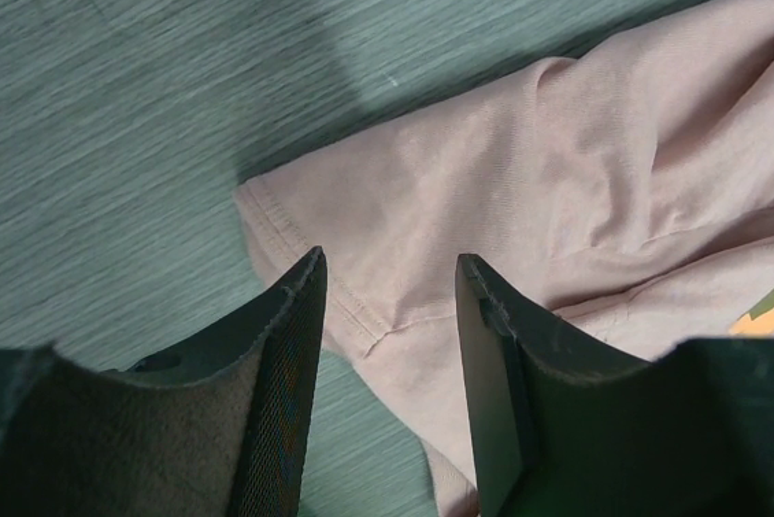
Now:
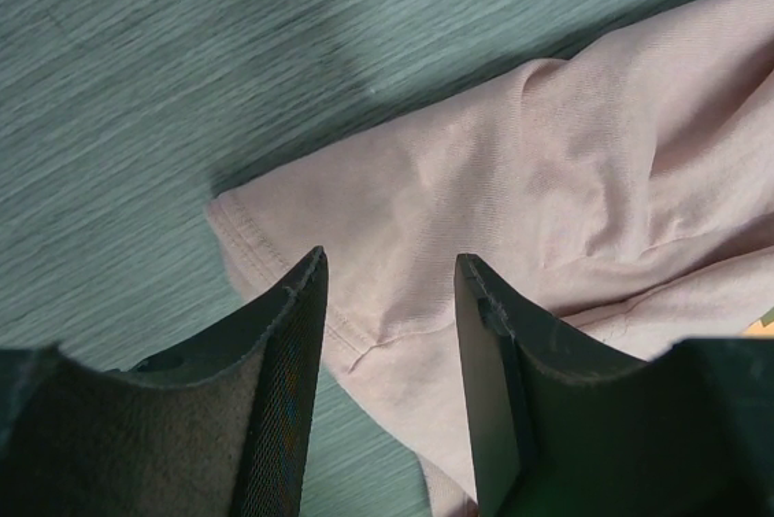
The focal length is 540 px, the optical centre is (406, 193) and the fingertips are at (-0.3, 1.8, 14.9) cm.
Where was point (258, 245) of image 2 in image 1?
[285, 229]
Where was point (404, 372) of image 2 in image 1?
[417, 358]
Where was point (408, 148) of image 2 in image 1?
[430, 138]
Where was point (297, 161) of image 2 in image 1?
[323, 149]
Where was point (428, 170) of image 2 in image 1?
[447, 159]
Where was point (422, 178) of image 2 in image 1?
[442, 167]
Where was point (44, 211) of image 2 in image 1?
[73, 195]
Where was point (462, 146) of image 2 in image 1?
[480, 136]
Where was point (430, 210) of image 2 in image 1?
[449, 198]
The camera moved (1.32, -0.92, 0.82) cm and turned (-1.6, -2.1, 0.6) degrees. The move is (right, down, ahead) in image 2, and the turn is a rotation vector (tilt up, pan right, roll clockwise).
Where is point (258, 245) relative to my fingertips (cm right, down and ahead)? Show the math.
In image 1: (285, 229)
Lens distortion: small
With the camera's turn undone = (285, 229) rotated by (1.6, 2.1, -0.6) degrees = (306, 215)
Parallax in x = 306 - 258 = 48 px
Pixels from centre = 306 - 406 = -100 px
Depth = (focal length * move right - pixels from centre * move ahead) / parallax = (540 * 1.32 - (-100) * 0.82) / 48 = (712.8 - (-82)) / 48 = 794.8 / 48 = 16.6 cm
Right of the camera = (x - centre x) * depth / focal length = (258 - 406) * 16.6 / 540 = -4.5 cm
Down from the camera = (y - centre y) * depth / focal length = (245 - 193) * 16.6 / 540 = 1.6 cm
Offset = (right, down, depth) - fingertips = (-4.5, 1.6, 16.6) - (-0.3, 1.8, 14.9) = (-4.2, -0.2, 1.7) cm
Between the fingers? maybe
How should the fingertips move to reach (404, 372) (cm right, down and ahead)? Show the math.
In image 1: (417, 358)
Lens distortion: small
With the camera's turn undone = (417, 358) rotated by (1.6, 2.1, -0.6) degrees = (438, 342)
Parallax in x = 438 - 404 = 34 px
Pixels from centre = 438 - 406 = 32 px
Depth = (focal length * move right - pixels from centre * move ahead) / parallax = (540 * 1.32 - 32 * 0.82) / 34 = (712.8 - 26.24) / 34 = 686.56 / 34 = 20.2 cm
Right of the camera = (x - centre x) * depth / focal length = (404 - 406) * 20.2 / 540 = -0.1 cm
Down from the camera = (y - centre y) * depth / focal length = (372 - 193) * 20.2 / 540 = 6.7 cm
Offset = (right, down, depth) - fingertips = (-0.1, 6.7, 20.2) - (-0.3, 1.8, 14.9) = (0.2, 4.9, 5.3) cm
Between the fingers? no
